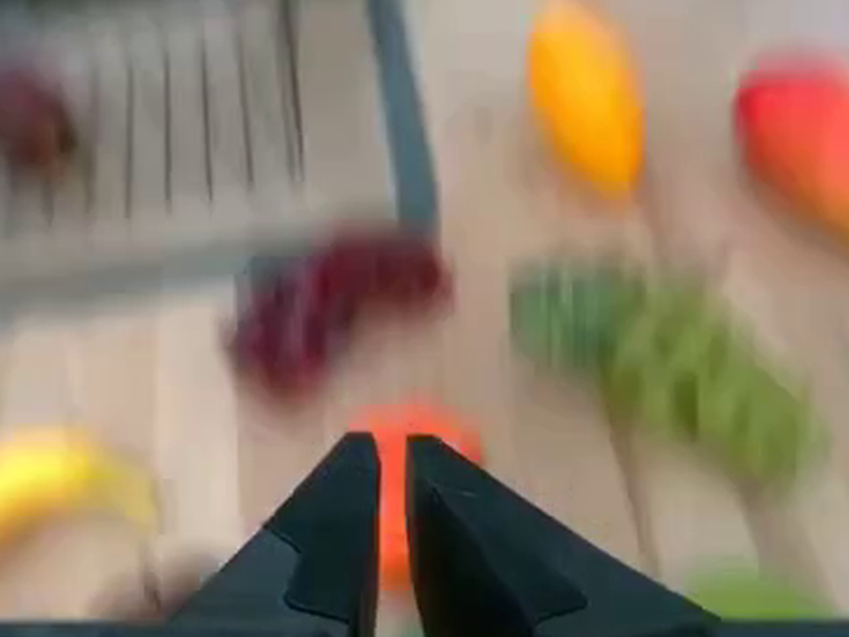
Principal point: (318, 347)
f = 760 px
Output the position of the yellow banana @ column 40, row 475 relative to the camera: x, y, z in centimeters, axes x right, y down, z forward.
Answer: [-14.0, 6.5, 37.9]
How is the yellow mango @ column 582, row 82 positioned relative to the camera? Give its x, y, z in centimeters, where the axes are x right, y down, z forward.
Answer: [14.4, -14.3, 40.6]
